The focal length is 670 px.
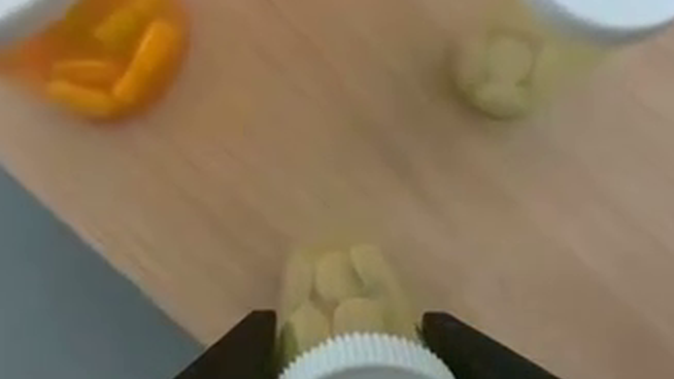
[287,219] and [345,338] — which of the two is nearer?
[345,338]

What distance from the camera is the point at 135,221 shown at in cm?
14.4

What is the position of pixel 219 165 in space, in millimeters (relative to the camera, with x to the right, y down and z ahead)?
(-26, -5, 145)

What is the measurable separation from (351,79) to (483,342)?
7.4cm

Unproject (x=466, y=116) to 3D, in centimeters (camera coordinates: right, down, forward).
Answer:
(2.8, -1.6, 14.8)

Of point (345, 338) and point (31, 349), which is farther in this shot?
point (31, 349)

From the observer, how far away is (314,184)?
145 millimetres

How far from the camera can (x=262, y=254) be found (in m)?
0.143

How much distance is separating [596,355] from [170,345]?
10.8cm

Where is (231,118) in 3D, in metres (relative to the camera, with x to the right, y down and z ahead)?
(-0.023, -0.016, 0.147)

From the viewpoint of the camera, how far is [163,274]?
0.142m

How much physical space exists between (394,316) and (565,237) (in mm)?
69

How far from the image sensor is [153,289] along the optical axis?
0.465 feet

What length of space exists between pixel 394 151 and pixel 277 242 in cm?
3.2

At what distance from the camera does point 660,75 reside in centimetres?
15.1

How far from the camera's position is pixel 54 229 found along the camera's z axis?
0.603ft

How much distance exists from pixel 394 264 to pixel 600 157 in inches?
1.98

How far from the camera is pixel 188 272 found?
5.61 inches

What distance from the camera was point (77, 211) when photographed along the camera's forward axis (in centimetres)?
14.4

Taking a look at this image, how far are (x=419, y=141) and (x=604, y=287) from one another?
0.050m

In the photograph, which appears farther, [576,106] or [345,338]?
[576,106]
